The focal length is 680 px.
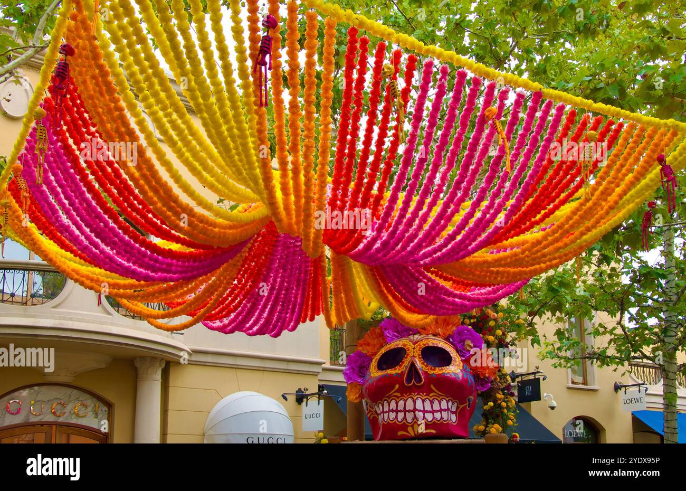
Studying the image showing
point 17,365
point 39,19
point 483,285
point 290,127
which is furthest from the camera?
point 17,365

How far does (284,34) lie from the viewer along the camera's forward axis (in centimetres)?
779

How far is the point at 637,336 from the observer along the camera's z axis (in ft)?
36.9

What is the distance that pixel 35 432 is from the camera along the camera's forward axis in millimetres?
11516

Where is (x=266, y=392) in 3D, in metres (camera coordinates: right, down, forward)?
(-1.63, 3.14, 14.61)

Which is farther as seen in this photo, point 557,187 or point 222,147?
point 557,187

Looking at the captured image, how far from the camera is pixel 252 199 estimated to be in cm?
380

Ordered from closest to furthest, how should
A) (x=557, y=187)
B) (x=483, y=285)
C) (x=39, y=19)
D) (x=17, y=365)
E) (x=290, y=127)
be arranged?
(x=290, y=127)
(x=557, y=187)
(x=483, y=285)
(x=39, y=19)
(x=17, y=365)

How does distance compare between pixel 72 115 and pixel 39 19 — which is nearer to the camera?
pixel 72 115

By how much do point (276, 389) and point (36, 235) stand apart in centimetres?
1128

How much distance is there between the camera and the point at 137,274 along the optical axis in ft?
12.8

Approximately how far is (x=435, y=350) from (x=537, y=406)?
1278 centimetres

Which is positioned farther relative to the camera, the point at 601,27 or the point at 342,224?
the point at 601,27

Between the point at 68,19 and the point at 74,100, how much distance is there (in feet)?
2.05

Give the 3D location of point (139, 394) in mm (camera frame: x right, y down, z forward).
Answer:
(-3783, 2772, 12688)

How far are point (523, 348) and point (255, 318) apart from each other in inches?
545

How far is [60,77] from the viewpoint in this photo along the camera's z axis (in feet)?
10.3

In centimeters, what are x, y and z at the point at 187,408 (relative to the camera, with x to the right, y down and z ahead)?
(-308, 322, 1348)

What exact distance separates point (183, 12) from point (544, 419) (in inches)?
662

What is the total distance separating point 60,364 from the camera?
38.6ft

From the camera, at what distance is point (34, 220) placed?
3.84 metres

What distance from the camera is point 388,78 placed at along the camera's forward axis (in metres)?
3.51

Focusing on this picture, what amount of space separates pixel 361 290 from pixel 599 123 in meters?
1.91
